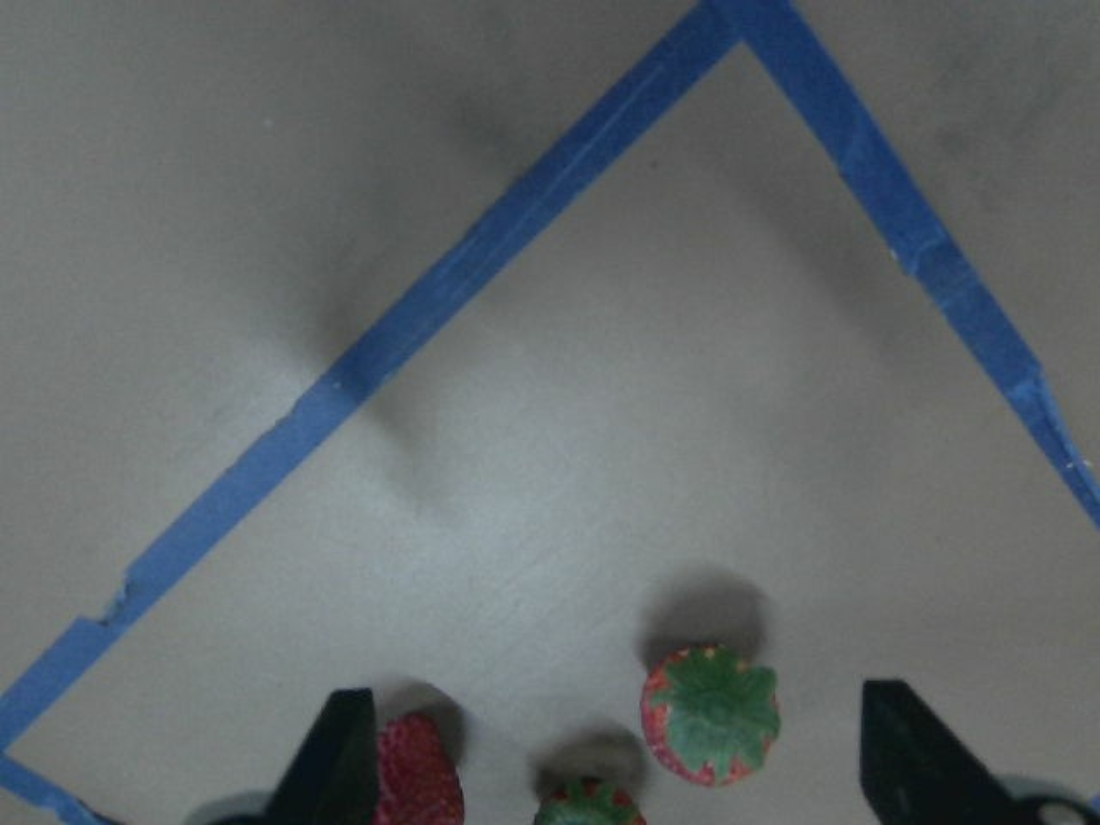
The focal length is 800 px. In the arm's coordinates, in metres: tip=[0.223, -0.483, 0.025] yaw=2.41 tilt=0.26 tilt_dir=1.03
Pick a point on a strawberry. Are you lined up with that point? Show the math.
Strawberry: pixel (708, 712)
Spot straight below the gripper: (598, 613)
Error right in the picture ≈ 0.021 m
Error up in the picture ≈ -0.010 m
Picture right, in the arm's axes = (cos(yaw), sin(yaw)) = (cos(2.41), sin(2.41)) = (-0.744, 0.668)
Picture up, in the arm's axes = (-sin(yaw), cos(yaw)) = (-0.668, -0.744)
Move = error right × picture right + error up × picture up = 0.021 × (-0.744, 0.668) + (-0.010) × (-0.668, -0.744) = (-0.009, 0.021) m
Target = tip + move = (0.223, -0.483) + (-0.009, 0.021) = (0.214, -0.462) m
Length of the move = √((-0.009)² + 0.021²) = 0.023 m
Lined up (within 0.02 m)? 0.023 ≥ 0.02, so no
